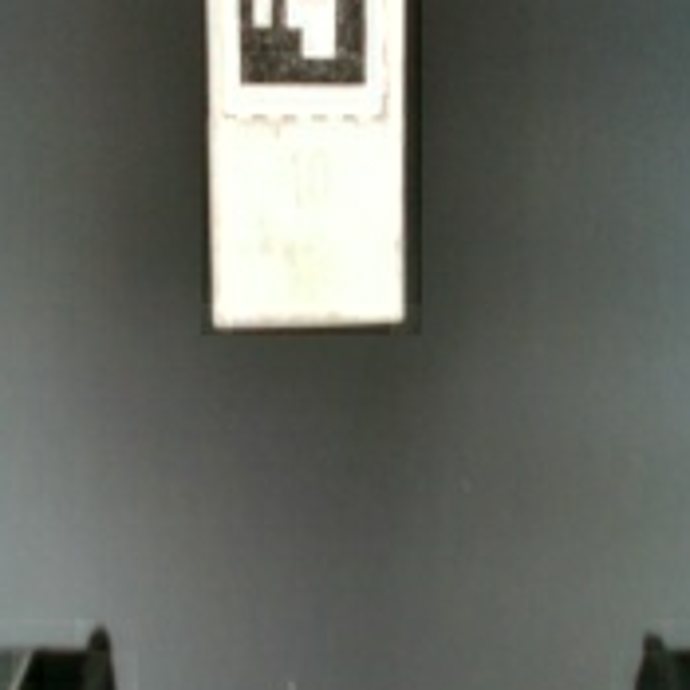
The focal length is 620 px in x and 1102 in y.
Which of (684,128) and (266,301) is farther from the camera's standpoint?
(684,128)

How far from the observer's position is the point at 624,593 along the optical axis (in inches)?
5.47

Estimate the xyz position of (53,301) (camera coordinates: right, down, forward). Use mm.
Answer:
(-59, -5, 126)

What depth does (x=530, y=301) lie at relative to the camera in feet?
0.438

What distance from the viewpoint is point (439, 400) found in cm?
13.3

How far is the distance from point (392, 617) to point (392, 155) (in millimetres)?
61

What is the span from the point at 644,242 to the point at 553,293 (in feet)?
0.066

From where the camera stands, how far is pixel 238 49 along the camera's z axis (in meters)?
0.098

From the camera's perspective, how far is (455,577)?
5.35 inches

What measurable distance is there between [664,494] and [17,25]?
0.146m

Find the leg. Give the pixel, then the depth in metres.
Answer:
[305, 124], 0.100 metres

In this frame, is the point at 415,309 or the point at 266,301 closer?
the point at 266,301

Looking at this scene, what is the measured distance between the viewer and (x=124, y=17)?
4.86 inches

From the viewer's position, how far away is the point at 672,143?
13.4cm

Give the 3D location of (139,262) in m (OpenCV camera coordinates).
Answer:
(-0.042, -0.010, 0.127)

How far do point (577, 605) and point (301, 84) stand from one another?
89 millimetres

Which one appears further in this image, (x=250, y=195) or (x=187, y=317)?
(x=187, y=317)

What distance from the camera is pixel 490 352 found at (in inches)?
5.25
